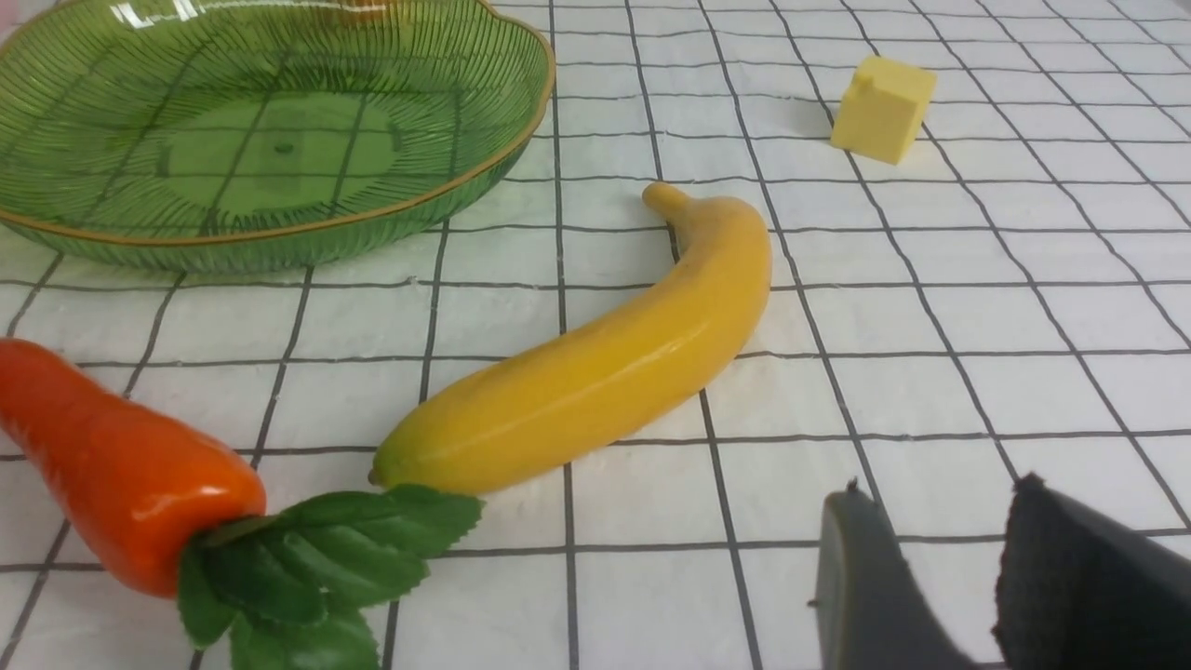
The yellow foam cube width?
3.9 cm.
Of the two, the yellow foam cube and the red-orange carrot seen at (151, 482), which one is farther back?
The yellow foam cube.
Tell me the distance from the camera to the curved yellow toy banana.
24.8 cm.
